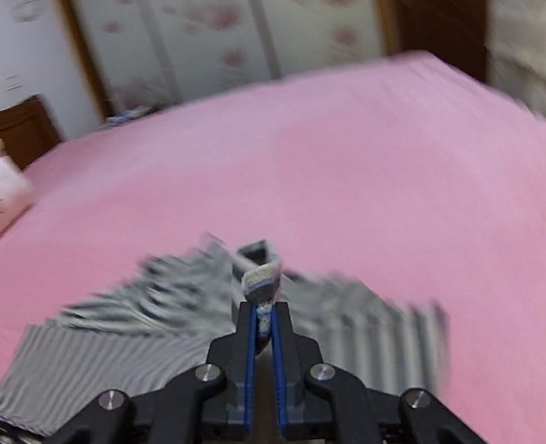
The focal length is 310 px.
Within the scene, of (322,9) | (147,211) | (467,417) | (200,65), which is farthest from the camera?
(200,65)

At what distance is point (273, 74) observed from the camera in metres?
1.837

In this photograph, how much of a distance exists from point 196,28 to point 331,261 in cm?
195.7

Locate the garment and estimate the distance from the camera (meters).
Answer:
[138, 336], 0.288 meters

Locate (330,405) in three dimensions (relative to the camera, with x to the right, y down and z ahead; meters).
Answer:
(0.015, 0.047, 0.070)

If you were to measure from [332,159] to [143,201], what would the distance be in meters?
0.377

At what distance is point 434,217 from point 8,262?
0.873m

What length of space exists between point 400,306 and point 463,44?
272.3 centimetres

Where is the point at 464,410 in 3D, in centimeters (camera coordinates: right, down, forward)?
(13.7, 13.2, 15.8)

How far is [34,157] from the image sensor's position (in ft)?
4.517

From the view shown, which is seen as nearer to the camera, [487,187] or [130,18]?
[487,187]

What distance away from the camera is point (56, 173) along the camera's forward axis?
1.138 metres

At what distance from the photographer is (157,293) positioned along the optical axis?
0.336 m

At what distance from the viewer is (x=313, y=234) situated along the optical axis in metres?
0.364

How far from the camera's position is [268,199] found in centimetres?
46.1

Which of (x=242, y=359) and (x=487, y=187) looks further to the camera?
(x=487, y=187)

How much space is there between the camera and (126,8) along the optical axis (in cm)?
160.3

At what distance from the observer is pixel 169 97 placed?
6.638ft
